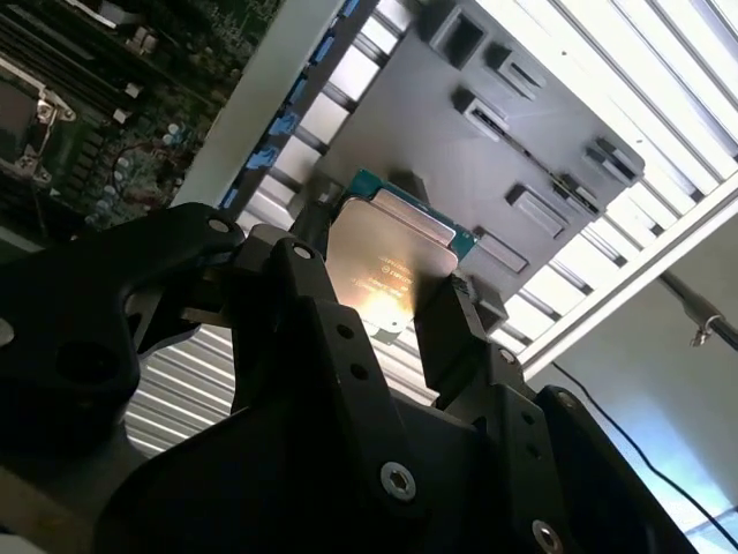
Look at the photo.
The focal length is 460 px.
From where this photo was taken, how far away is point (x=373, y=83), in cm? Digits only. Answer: 33.0
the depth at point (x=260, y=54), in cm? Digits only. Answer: 16.8
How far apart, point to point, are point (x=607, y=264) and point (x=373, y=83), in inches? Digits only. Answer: 10.7
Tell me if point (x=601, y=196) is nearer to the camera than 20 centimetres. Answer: No
